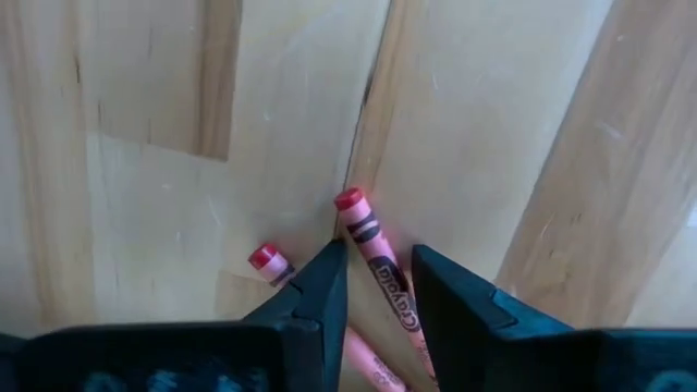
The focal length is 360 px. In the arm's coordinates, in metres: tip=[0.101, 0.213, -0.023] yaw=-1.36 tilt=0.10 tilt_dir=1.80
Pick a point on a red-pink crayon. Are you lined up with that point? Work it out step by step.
Red-pink crayon: pixel (381, 265)
Spot straight below the gripper: (388, 257)
Gap right in the picture ≈ -0.001 m
Gap up in the picture ≈ 0.004 m
Picture right, in the arm's axes = (cos(yaw), sin(yaw)) = (cos(-1.36), sin(-1.36)) = (0.209, -0.978)
Picture up, in the arm's axes = (-sin(yaw), cos(yaw)) = (0.978, 0.209)
Move = gap right * picture right + gap up * picture up = -0.001 * (0.209, -0.978) + 0.004 * (0.978, 0.209) = (0.004, 0.002) m
New position = tip + move = (0.101, 0.213) + (0.004, 0.002) = (0.105, 0.215) m
Distance to move = sqrt(0.004^2 + 0.002^2) = 0.004 m
Lined up (within 0.02 m)? 0.004 < 0.02, so yes
